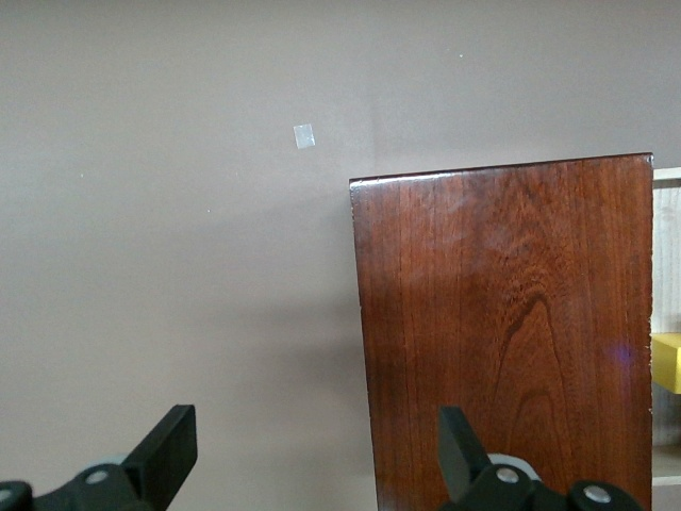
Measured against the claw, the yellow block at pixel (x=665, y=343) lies right.
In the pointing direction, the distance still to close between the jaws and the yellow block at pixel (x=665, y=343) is 25.5 cm.
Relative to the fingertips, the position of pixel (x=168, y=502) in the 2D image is lower.
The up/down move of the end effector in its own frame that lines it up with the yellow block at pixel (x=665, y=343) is 4.6 cm down.
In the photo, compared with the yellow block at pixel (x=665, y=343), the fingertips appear lower.
